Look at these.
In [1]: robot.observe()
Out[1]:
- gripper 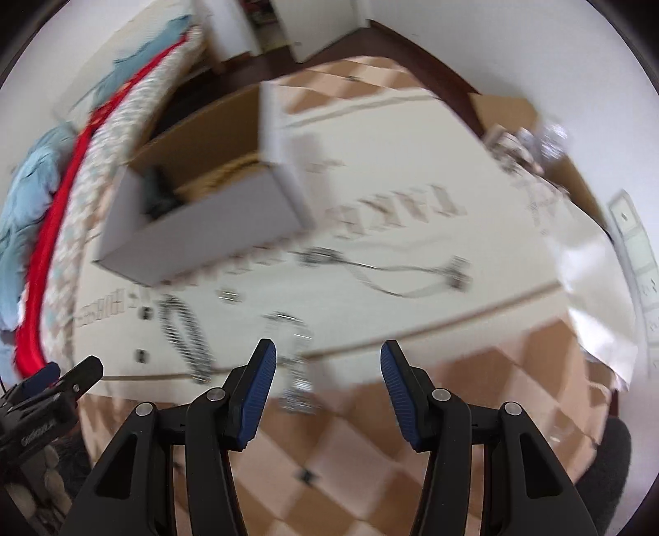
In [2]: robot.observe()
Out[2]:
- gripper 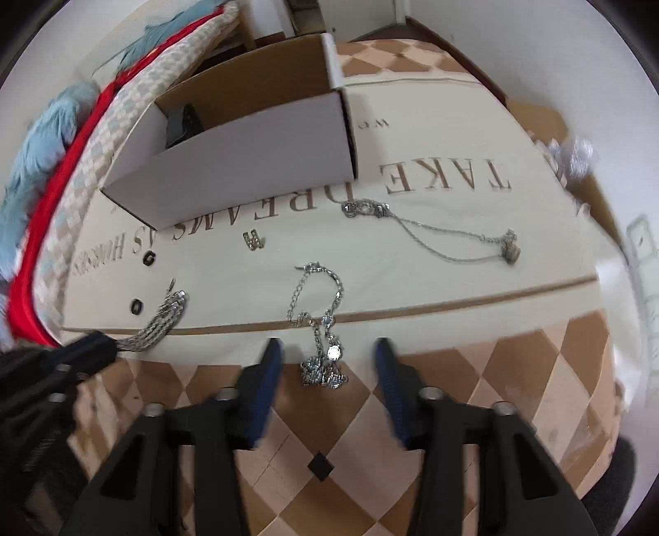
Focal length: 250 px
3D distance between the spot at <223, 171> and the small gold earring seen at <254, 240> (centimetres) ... 5.0
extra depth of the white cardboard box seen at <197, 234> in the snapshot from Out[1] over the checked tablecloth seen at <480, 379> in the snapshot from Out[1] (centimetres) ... 2.4
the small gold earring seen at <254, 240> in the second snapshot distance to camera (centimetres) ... 16.1
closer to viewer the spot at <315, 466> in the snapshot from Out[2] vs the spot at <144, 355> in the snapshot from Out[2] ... spot at <315, 466> in the snapshot from Out[2]
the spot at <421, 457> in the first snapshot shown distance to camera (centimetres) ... 12.3
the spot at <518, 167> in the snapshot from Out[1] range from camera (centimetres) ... 41.2
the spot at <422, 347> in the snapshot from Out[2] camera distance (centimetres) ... 12.3
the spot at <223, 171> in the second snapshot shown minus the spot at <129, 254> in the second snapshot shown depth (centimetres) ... -5.3
